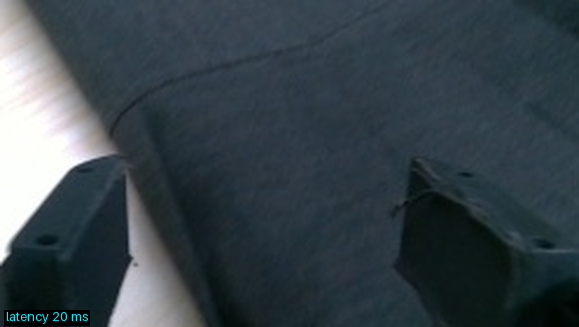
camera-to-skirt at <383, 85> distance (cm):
18.7
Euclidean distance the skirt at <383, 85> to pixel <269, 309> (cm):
10.4
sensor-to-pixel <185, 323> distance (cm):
13.9
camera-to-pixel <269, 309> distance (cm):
11.2
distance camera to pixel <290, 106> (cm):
16.8
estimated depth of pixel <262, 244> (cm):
12.5
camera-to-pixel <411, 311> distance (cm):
12.4
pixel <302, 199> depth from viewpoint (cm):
14.1
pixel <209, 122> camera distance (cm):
15.0
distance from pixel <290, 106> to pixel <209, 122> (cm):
3.1
